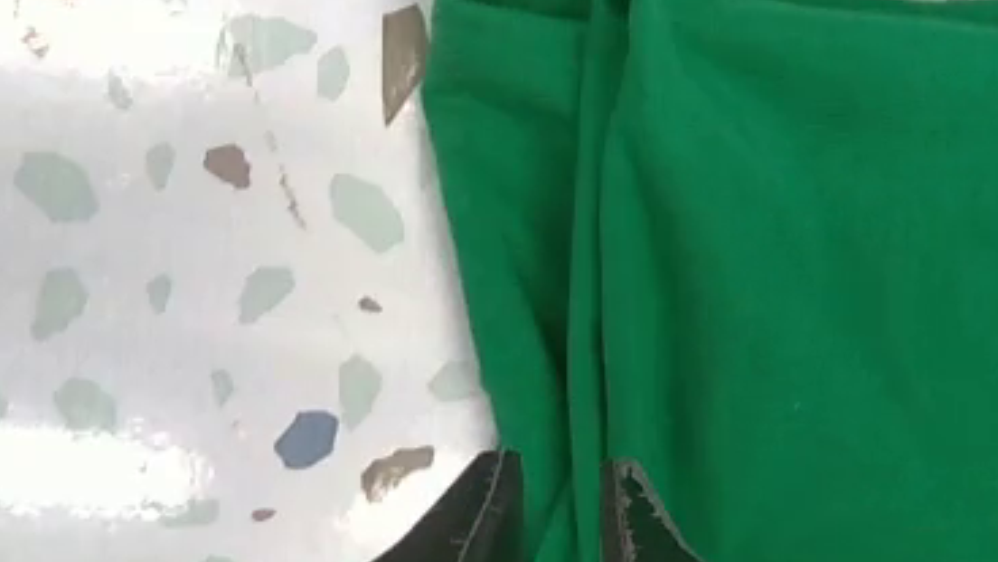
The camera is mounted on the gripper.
Question: To get my fingers lined up with the green cloth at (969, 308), which way and how far do I move sideways? Report lengths in m.
Answer: 0.092 to the right

Question: What is the depth gap between the gripper fingertips and the green cloth, along the approach direction only? Report lengths in m. Number only.
Answer: 0.084

